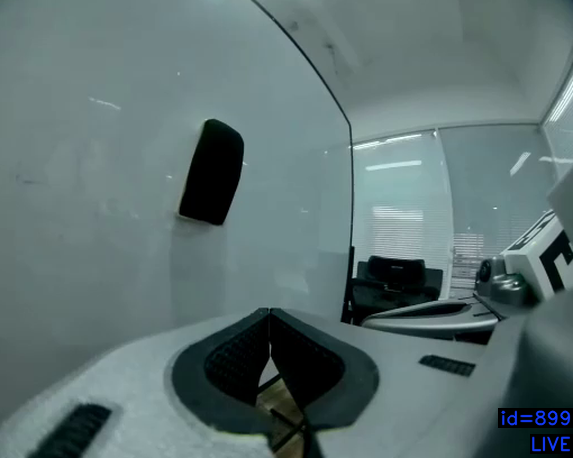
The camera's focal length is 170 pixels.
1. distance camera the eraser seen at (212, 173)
approximately 14.7 centimeters
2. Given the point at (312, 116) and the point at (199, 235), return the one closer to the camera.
the point at (199, 235)
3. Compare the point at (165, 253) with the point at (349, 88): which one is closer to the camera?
the point at (165, 253)
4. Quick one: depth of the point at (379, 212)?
approximately 165.6 centimeters
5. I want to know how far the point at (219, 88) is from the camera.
approximately 18.1 centimeters
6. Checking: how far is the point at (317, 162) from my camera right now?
approximately 41.5 centimeters
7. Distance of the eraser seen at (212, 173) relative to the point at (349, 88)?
approximately 274.3 centimeters
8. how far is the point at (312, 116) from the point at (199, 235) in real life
approximately 42.0 centimeters
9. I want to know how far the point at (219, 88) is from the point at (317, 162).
approximately 28.9 centimeters
